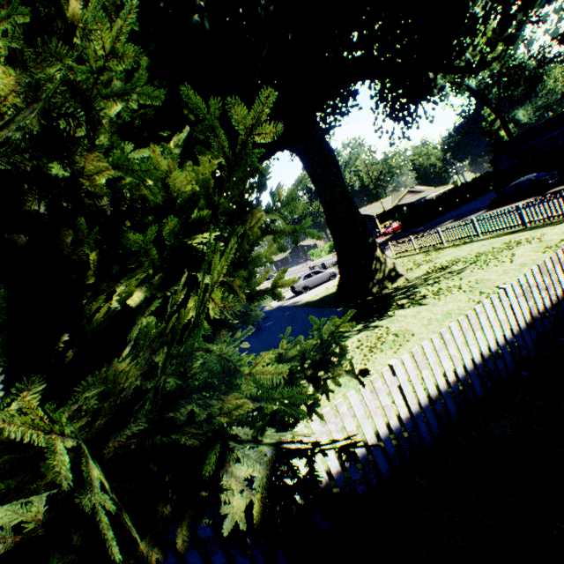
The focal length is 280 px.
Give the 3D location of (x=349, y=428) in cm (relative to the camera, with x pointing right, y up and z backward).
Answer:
(97, -211, -405)

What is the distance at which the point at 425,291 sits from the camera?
39.2 ft

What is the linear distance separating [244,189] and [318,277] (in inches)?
948

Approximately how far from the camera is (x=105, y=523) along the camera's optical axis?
109 centimetres

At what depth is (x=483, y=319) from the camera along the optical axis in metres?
5.05

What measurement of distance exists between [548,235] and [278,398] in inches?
617

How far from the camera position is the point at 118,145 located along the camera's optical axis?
5.39ft

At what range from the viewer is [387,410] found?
14.0ft

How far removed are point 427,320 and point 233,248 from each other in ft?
30.7

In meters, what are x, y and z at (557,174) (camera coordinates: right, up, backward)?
(22.28, 8.66, -22.81)

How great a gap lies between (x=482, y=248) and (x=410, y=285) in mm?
4647

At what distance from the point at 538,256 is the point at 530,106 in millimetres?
98278

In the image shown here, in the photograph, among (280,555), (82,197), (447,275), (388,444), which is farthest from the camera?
(447,275)

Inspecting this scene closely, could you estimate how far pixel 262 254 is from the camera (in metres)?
3.66

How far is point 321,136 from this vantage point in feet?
48.7

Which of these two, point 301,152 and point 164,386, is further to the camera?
point 301,152

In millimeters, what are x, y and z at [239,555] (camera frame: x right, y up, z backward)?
(-523, -3351, -3453)

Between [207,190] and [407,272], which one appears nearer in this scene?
[207,190]

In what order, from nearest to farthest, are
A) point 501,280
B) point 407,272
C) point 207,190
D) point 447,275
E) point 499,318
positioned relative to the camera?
1. point 207,190
2. point 499,318
3. point 501,280
4. point 447,275
5. point 407,272

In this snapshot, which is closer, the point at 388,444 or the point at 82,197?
the point at 82,197

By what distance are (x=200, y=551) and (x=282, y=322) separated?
14.7 m

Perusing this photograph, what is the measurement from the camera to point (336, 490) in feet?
14.6

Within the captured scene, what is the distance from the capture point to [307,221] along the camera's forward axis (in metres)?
3.70
